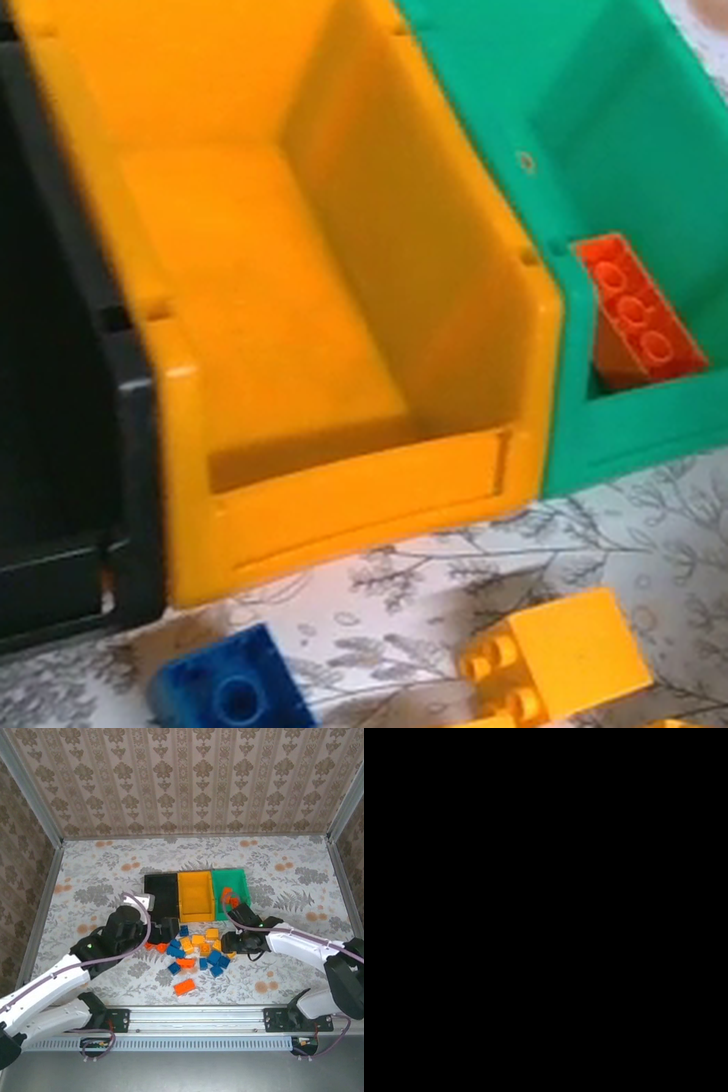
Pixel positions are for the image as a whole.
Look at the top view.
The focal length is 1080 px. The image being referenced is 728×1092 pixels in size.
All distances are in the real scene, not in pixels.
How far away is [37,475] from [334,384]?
102 mm

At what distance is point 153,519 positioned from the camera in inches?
9.98

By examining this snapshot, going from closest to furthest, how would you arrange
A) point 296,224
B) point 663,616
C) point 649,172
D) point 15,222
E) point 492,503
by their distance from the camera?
point 15,222
point 492,503
point 663,616
point 296,224
point 649,172

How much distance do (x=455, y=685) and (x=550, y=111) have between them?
24.8cm

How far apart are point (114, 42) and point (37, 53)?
5.5 cm

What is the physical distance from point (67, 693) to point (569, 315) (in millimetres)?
171

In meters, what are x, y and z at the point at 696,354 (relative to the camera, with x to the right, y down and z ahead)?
(0.122, -0.003, 0.395)

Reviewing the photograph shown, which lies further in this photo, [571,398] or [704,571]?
[704,571]

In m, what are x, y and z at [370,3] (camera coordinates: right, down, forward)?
(0.002, -0.112, 0.346)

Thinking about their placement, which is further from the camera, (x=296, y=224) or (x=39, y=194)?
(x=296, y=224)

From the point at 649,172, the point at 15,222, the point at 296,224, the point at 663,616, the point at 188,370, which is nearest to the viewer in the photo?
the point at 188,370

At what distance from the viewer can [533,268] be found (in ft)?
1.010

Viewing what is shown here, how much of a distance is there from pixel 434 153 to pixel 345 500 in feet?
0.362

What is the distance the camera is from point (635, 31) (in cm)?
41.1

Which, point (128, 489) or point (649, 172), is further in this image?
point (649, 172)

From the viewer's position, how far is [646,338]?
0.396 meters

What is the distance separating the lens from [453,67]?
1.125 ft

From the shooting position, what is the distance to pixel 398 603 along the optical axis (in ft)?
1.064

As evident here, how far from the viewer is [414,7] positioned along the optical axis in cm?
35.3

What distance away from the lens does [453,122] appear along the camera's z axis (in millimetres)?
331

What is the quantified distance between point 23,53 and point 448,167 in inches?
4.78

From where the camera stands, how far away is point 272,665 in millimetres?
276

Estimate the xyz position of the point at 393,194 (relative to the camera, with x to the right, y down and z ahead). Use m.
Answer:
(0.009, -0.054, 0.350)
